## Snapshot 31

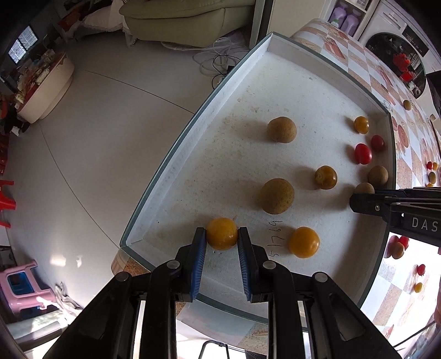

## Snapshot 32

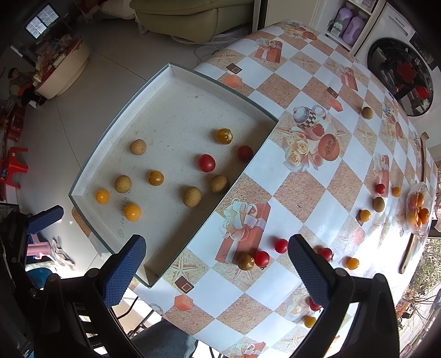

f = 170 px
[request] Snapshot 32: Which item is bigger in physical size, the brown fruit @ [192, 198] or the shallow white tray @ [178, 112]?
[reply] the shallow white tray
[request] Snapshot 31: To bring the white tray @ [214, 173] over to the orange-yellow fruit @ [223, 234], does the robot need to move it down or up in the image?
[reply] down
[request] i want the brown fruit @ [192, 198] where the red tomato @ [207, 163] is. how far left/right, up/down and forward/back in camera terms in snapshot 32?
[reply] 18 millimeters right, 44 millimeters up and 8 millimeters forward
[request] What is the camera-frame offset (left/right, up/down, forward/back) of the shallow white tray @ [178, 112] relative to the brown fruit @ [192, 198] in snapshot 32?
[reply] 31 millimeters left, 134 millimeters up and 38 millimeters forward
